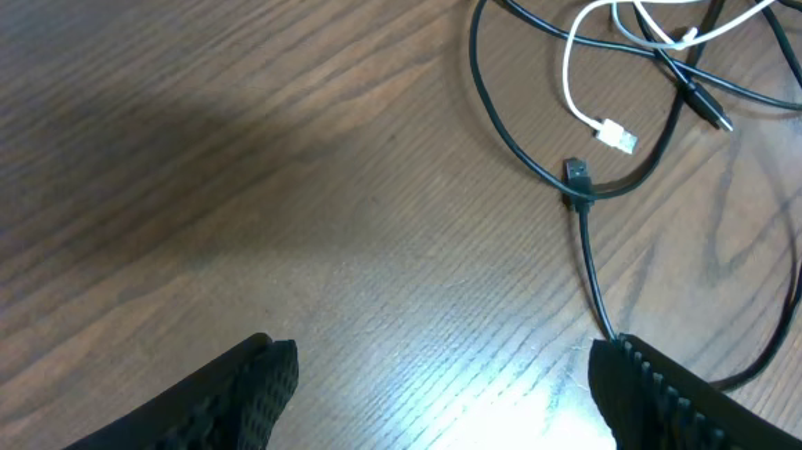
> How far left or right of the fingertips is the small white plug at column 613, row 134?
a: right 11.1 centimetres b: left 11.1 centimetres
a: right 11.1 centimetres
